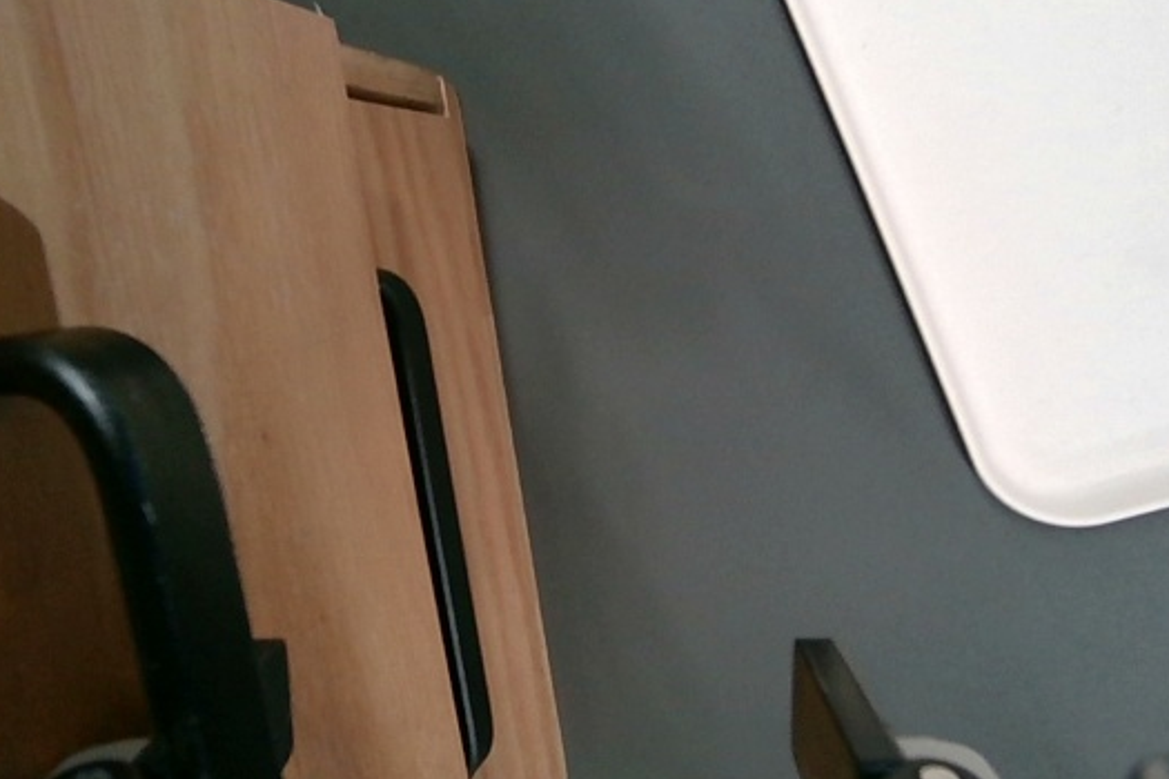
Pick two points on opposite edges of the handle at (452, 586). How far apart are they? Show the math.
Real size ≈ 15.9 cm
Edge pixels: (397, 276), (483, 758)
Size in pixels = √((483 - 397)² + (758 - 276)²) = 490 px
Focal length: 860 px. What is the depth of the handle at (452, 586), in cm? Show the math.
Depth = focal length · real size / size in pixels = 860 · 15.9 / 490 = 27.9 cm
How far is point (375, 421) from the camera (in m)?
0.22
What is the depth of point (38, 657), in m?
0.13
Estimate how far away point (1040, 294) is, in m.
0.31
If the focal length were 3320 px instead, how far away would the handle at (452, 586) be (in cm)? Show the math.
Depth = focal length · real size / size in pixels = 3320 · 15.9 / 490 = 107.7 cm
